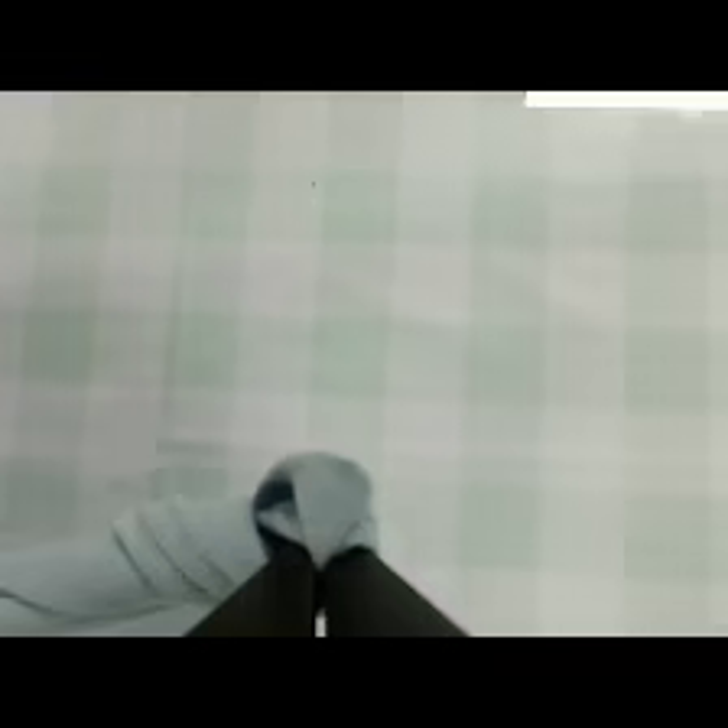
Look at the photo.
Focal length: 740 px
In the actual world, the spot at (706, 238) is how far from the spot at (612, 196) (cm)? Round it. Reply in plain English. Around 5 centimetres, point to point.
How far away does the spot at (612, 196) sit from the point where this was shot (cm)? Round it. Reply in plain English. It's 39 centimetres away.
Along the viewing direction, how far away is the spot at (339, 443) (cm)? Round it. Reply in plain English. Somewhere near 38 centimetres.
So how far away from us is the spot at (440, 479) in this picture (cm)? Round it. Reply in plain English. Maybe 38 centimetres.
